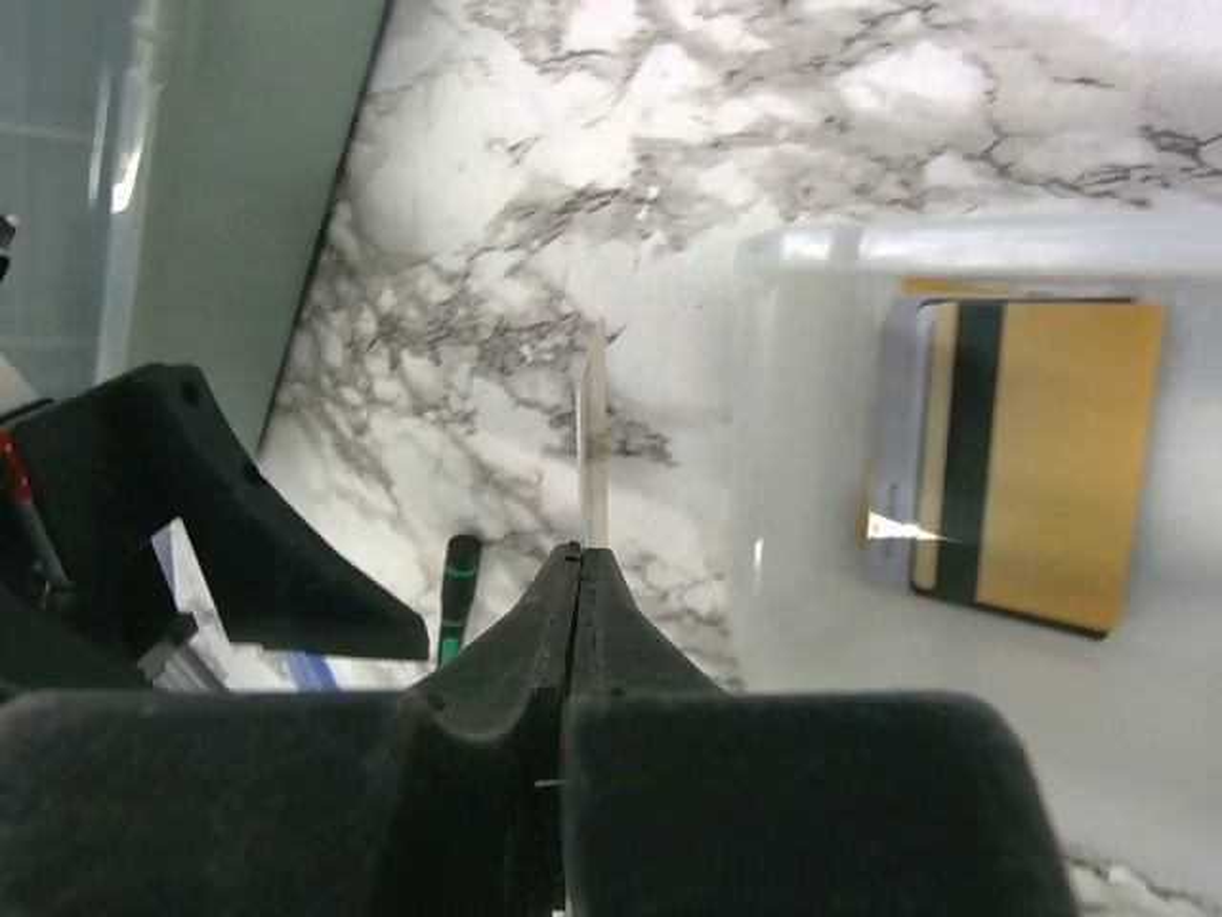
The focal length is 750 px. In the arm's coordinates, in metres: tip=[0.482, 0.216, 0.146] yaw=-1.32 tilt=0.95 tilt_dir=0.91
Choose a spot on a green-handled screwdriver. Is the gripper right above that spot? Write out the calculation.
Green-handled screwdriver: pixel (461, 574)
Spot straight below the gripper: (860, 469)
Error right in the image ≈ -0.202 m
Error up in the image ≈ -0.073 m
Image right, in the arm's axes = (cos(yaw), sin(yaw)) = (cos(-1.32), sin(-1.32)) = (0.248, -0.969)
Image up, in the arm's axes = (-sin(yaw), cos(yaw)) = (0.969, 0.248)
Move = error right * image right + error up * image up = -0.202 * (0.248, -0.969) + (-0.073) * (0.969, 0.248) = (-0.121, 0.178) m
New position = tip + move = (0.482, 0.216) + (-0.121, 0.178) = (0.361, 0.394) m
Length of the move = sqrt((-0.121)^2 + 0.178^2) = 0.215 m
Lined up (within 0.02 m)? 0.215 >= 0.02, so no
